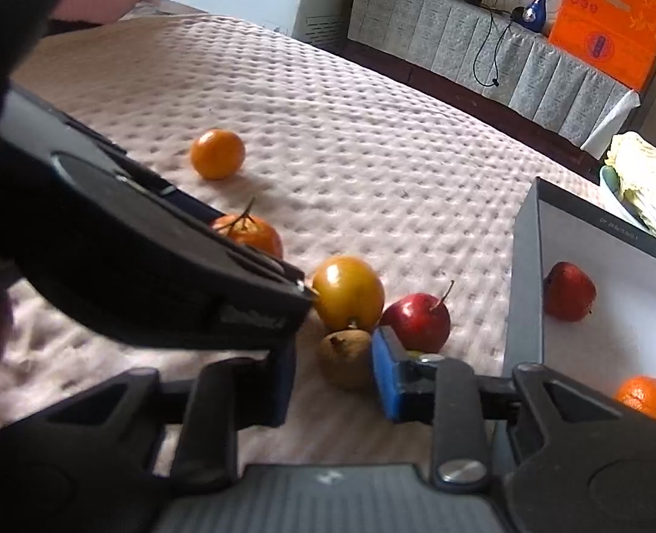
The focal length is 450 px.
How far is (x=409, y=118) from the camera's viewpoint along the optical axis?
435 mm

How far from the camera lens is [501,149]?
439 millimetres

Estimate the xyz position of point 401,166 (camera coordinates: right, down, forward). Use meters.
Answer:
(0.059, -0.079, 0.352)

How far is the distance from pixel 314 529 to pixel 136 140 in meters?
0.293

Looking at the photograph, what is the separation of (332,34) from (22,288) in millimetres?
2067

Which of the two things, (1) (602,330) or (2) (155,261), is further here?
(1) (602,330)

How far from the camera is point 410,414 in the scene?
0.099 m

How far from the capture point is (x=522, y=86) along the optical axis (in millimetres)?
1506

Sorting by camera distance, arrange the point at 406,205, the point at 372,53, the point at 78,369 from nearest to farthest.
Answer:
the point at 78,369
the point at 406,205
the point at 372,53

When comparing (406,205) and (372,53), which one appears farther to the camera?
(372,53)

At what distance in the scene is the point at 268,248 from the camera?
0.196 m

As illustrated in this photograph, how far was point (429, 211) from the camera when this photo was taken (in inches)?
12.22

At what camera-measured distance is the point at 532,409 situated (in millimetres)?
72

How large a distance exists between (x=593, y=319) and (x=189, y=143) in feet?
0.981

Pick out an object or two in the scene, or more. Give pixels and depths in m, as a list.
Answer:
- small brown fruit [345, 360]: 0.176 m

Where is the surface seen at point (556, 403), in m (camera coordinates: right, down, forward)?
(0.045, 0.028, 0.078)

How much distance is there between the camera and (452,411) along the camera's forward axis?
7.5 cm

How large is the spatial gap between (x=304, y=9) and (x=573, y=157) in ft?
4.052
